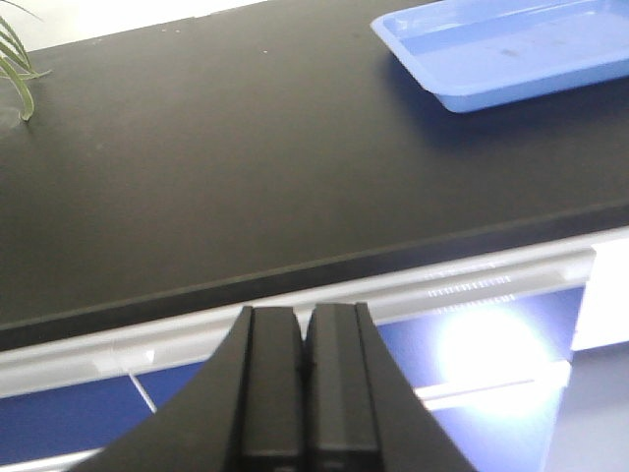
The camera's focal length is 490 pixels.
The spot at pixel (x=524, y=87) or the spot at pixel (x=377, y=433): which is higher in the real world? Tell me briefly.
It's the spot at pixel (x=377, y=433).
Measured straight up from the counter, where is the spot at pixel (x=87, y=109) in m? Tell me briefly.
It's 0.000 metres up.
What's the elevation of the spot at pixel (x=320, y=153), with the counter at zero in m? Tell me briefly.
It's 0.000 metres up.
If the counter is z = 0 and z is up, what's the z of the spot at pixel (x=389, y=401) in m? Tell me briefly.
Its height is 0.141 metres.
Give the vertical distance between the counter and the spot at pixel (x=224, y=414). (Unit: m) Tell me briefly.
Its height is 0.149 metres.
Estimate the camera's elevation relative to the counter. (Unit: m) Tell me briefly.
It's 0.215 metres up.
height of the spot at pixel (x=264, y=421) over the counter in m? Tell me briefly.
Its height is 0.142 metres.
